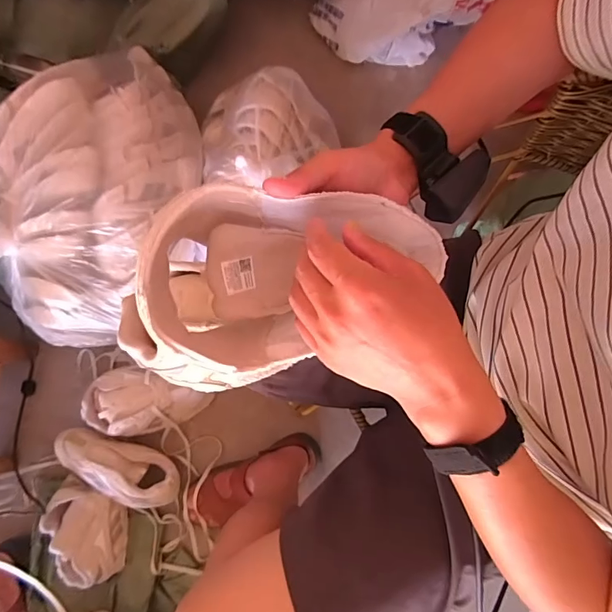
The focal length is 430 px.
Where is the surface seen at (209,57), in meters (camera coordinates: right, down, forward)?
(-0.228, -0.593, 1.036)

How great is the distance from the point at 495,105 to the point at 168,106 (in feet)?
2.06

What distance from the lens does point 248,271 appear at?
0.34 m

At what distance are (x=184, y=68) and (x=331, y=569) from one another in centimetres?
107.0

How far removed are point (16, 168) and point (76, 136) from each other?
0.10 metres

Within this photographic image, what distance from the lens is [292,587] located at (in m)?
0.40

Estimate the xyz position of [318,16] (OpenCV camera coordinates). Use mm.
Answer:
(34, -730, 1081)

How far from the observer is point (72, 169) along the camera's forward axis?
0.67 m

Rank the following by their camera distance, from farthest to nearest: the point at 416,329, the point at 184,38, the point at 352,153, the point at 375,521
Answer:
the point at 184,38 > the point at 375,521 > the point at 352,153 > the point at 416,329

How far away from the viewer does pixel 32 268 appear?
695 mm

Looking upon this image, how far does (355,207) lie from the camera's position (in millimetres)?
336

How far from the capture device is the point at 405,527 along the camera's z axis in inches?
17.22

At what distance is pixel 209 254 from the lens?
1.086 ft

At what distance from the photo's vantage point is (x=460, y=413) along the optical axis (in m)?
0.27

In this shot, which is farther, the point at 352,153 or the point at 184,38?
the point at 184,38

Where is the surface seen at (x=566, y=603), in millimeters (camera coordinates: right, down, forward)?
(174, 198, 281)

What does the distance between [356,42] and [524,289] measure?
0.88 metres

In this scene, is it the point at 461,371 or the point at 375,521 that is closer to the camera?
the point at 461,371

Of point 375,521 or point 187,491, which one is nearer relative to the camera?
point 375,521

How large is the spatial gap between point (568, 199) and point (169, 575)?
0.90m

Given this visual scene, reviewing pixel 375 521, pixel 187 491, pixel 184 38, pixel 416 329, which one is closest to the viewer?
pixel 416 329

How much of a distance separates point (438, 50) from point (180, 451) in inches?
42.51

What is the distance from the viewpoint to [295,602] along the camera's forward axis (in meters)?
0.39
